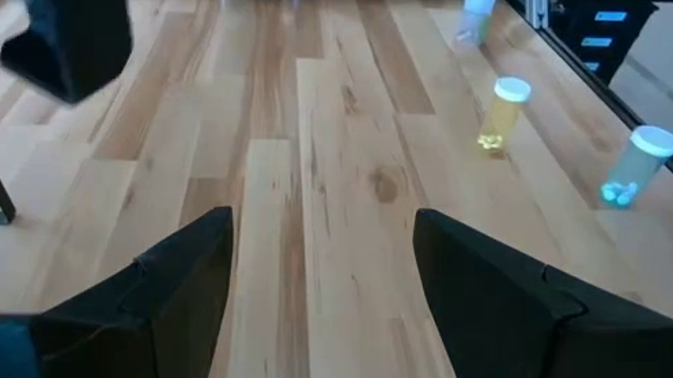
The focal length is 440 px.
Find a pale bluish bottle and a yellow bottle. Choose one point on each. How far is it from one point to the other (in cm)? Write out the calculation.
Pale bluish bottle: pixel (653, 144), depth ≈ 30.2 cm
Yellow bottle: pixel (511, 87), depth ≈ 35.0 cm
Gap in the image plane ≈ 8.9 cm
Depth gap = 35.0 - 30.2 = 4.8 cm
Straight-line distance = √(gap in the image plane² + depth gap²) = √(8.9² + 4.8²) = 10.1 cm
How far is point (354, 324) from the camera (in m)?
0.260
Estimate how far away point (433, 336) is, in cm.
25.6
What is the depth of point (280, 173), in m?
0.355
